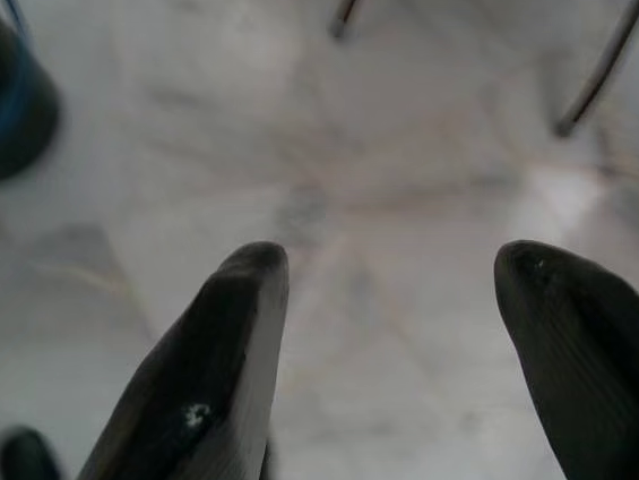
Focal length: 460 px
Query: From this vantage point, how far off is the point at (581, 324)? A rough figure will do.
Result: Around 0.07 metres.
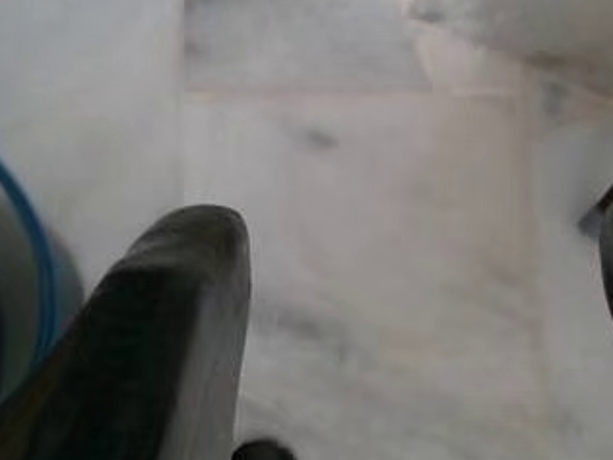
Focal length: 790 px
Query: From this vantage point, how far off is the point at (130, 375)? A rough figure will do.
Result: Around 0.06 metres.
